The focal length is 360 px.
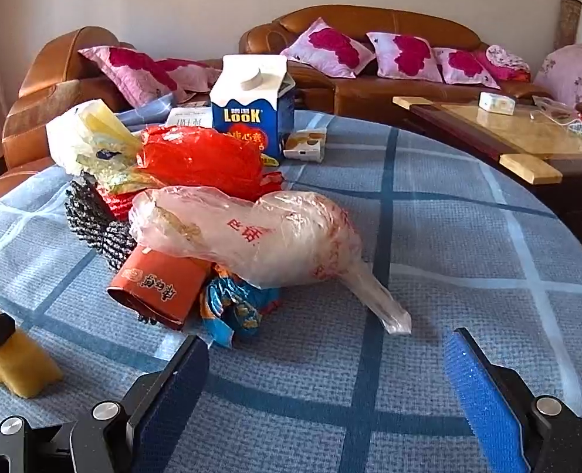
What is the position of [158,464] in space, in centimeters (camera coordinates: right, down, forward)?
(-3.2, 5.3, 6.9)

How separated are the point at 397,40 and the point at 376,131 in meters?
2.184

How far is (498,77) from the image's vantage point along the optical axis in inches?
85.82

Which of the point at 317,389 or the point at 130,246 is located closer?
the point at 317,389

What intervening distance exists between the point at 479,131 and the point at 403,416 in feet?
3.761

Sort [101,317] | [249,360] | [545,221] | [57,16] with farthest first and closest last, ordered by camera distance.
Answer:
[57,16], [545,221], [101,317], [249,360]

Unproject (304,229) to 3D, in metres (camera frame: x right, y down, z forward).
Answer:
(0.007, -0.003, 0.180)

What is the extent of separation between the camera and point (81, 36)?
4.383 ft

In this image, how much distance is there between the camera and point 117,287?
0.536 feet

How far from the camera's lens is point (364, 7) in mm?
2263

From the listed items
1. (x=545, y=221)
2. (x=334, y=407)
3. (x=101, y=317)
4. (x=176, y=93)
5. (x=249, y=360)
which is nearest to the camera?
(x=334, y=407)

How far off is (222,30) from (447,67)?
1.628 m

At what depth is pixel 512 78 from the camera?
2.188m

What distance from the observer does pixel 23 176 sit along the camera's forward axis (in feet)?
3.024

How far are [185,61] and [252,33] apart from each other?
60.3cm

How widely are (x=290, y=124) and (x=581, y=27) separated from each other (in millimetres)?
4457

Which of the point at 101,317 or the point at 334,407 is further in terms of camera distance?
the point at 101,317

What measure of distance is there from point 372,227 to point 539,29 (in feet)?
13.645

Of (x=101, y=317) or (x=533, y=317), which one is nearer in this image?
(x=533, y=317)

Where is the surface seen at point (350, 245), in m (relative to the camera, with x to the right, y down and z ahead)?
(0.032, 0.005, 0.195)

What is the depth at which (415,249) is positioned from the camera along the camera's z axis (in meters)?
0.237

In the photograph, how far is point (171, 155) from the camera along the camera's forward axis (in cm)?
20.2

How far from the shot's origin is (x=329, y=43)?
6.591 ft
